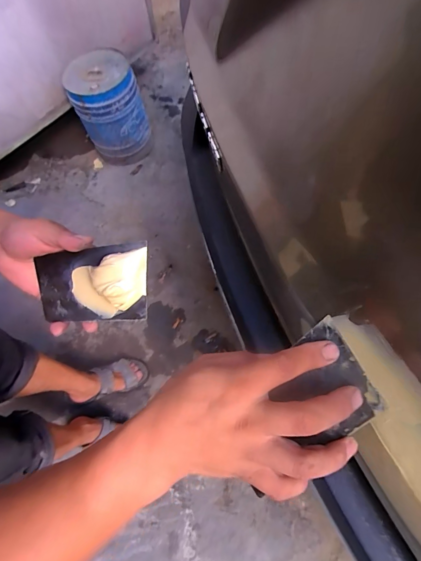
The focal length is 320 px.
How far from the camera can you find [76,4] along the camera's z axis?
108.9 cm

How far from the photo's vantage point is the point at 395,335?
8.27 inches

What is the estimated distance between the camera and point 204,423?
22.2cm

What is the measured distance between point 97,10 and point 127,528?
1.662 m

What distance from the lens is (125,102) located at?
1.164m

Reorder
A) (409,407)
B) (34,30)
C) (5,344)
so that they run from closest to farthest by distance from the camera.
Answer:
(409,407) < (5,344) < (34,30)

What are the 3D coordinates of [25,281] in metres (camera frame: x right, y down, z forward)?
(-0.199, 0.001, 0.348)

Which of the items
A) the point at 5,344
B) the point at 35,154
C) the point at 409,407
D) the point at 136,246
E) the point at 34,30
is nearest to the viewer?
the point at 409,407

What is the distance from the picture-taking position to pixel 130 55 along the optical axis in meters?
1.267

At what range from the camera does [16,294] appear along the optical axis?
1.166 meters

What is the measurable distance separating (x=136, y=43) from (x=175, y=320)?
1075mm

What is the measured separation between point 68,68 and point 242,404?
1358mm

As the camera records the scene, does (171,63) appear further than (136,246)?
Yes

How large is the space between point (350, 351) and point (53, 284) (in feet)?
0.952

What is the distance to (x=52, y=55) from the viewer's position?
1.166 m

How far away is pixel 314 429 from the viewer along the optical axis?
21.0 cm

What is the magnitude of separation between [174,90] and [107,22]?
48.6 cm

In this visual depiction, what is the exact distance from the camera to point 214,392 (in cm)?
22.6

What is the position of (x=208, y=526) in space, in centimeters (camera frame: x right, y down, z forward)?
(-0.6, 69.2, 90.6)

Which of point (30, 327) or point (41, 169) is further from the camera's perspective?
point (41, 169)

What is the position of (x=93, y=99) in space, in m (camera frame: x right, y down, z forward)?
(-0.411, -0.638, 1.134)

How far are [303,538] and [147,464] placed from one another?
3.117ft

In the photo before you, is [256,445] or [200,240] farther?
[200,240]
